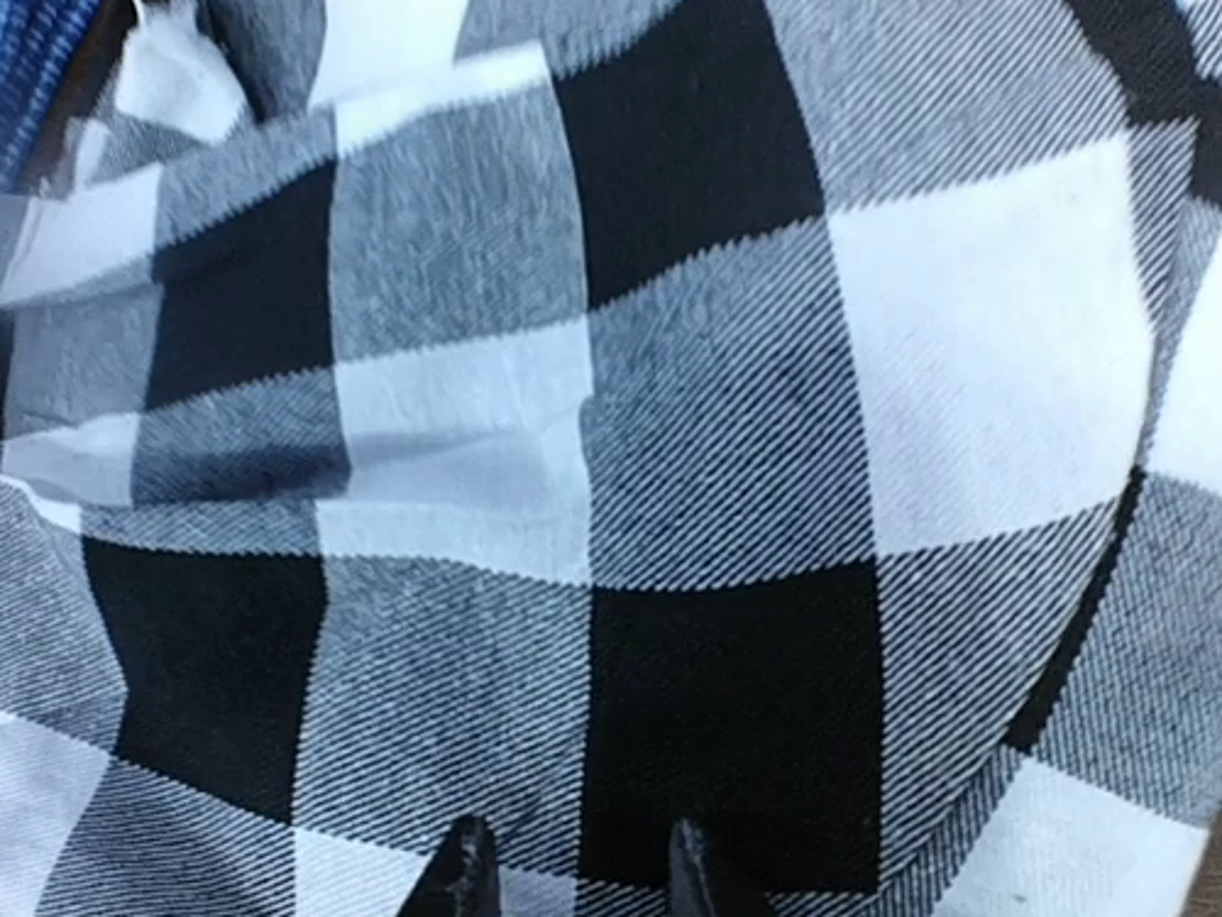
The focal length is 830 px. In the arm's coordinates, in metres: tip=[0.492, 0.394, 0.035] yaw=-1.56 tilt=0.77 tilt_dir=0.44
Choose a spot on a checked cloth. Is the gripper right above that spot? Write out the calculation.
Checked cloth: at (641, 333)
Going straight down, the gripper lands at: (594, 852)
Gap right in the picture ≈ 0.009 m
Gap up in the picture ≈ 0.068 m
Picture right, in the arm's axes = (cos(yaw), sin(yaw)) = (cos(-1.56), sin(-1.56)) = (0.011, -1.000)
Picture up, in the arm's axes = (-sin(yaw), cos(yaw)) = (1.000, 0.011)
Move = gap right × picture right + gap up × picture up = 0.009 × (0.011, -1.000) + 0.068 × (1.000, 0.011) = (0.068, -0.008) m
Goal = tip + move = (0.492, 0.394) + (0.068, -0.008) = (0.560, 0.386) m
Distance to move = √(0.068² + (-0.008)²) = 0.068 m
Lined up (within 0.02 m)? 0.068 ≥ 0.02, so no
